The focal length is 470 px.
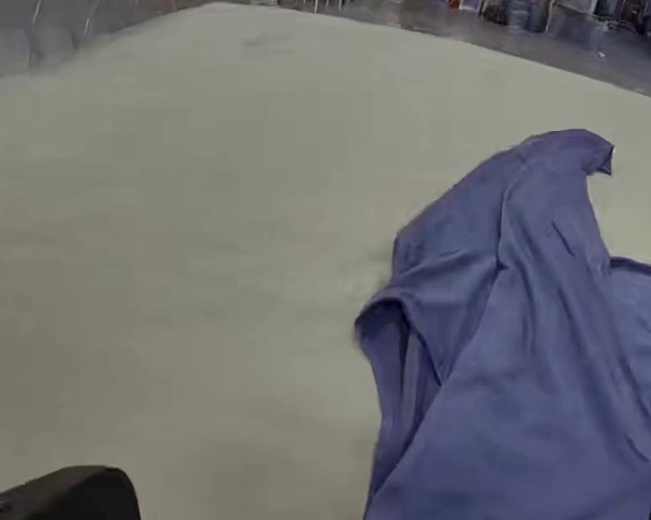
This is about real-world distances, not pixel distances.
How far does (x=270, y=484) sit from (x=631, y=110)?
46.18 inches

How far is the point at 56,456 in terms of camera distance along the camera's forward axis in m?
0.229

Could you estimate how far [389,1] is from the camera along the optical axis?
557.1 cm

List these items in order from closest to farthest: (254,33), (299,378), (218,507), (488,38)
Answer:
(218,507) → (299,378) → (254,33) → (488,38)

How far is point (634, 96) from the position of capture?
3.624 feet

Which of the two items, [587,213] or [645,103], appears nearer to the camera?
[587,213]

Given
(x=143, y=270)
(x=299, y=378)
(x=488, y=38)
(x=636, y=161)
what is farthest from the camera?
(x=488, y=38)

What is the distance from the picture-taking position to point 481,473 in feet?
0.748

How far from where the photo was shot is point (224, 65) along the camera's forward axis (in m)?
0.783

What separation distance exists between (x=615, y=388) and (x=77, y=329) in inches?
14.91

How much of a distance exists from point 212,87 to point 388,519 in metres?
0.650

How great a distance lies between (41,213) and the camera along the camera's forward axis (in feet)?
1.320

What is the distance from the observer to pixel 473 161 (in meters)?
0.565

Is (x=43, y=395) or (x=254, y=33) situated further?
(x=254, y=33)

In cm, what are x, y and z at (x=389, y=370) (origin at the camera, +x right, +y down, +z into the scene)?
(4.0, 7.1, 29.4)

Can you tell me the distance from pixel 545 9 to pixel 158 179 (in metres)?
6.702

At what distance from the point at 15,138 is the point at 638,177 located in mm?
895

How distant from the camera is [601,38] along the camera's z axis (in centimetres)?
513.9

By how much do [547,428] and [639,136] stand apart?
0.819 meters

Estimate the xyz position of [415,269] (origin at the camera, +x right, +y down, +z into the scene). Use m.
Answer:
(0.070, 0.007, 0.362)

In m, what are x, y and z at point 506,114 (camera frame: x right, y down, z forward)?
(0.307, -0.255, 0.741)

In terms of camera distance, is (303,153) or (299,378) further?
(303,153)

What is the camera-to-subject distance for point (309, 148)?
54.3cm
